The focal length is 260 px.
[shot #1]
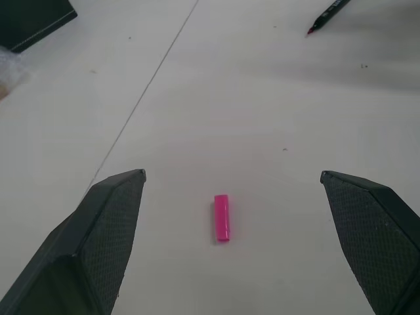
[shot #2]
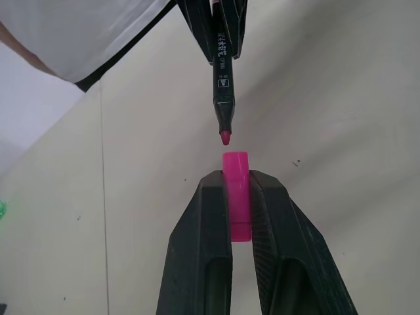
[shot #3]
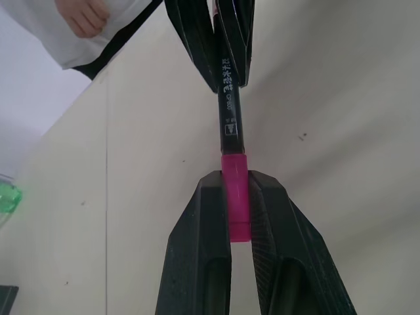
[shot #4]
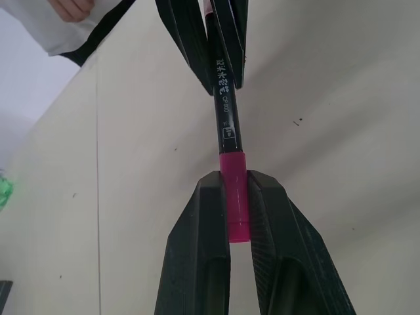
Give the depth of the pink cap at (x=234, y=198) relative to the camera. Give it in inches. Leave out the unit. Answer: 3.7
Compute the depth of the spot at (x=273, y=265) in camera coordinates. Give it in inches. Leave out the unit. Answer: 2.4
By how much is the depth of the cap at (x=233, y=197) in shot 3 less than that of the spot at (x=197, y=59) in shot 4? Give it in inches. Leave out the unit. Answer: 0.8
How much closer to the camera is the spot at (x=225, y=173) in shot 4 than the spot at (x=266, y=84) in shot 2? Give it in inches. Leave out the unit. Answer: 5.7
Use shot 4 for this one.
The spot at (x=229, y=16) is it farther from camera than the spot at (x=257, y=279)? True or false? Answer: True.
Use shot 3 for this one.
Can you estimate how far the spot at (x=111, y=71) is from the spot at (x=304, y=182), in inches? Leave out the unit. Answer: 19.8
